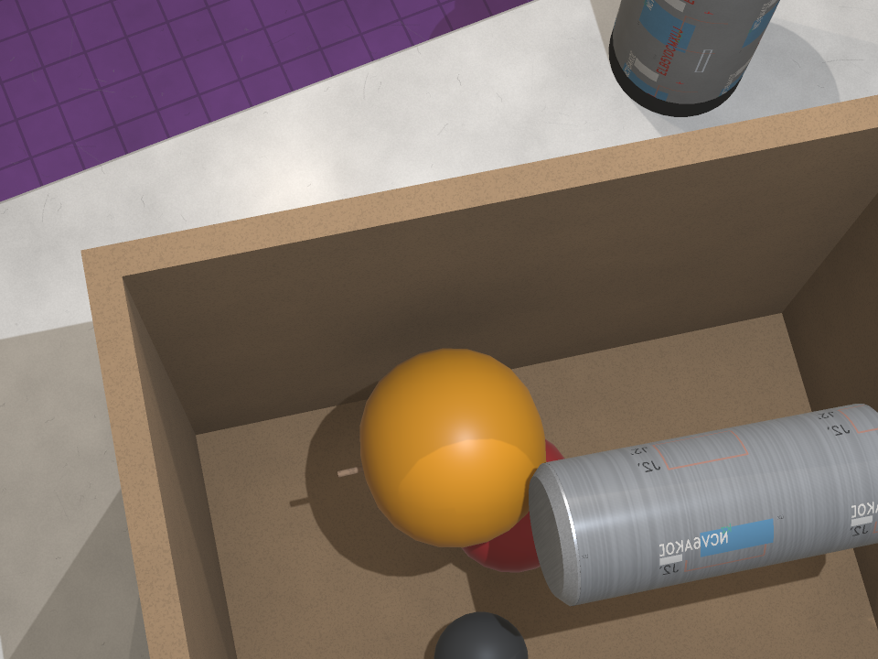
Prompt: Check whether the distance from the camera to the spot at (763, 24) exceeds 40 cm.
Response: yep

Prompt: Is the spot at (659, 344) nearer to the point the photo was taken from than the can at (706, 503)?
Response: nope

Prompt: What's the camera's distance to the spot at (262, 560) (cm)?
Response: approximately 69.6 cm

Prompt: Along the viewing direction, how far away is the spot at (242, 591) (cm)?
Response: approximately 69.2 cm

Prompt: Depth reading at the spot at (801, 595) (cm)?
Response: approximately 70.1 cm

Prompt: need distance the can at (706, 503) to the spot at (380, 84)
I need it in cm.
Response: approximately 30.1 cm

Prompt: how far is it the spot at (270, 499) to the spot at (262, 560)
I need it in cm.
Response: approximately 2.7 cm

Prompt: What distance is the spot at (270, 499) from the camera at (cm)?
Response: approximately 70.4 cm

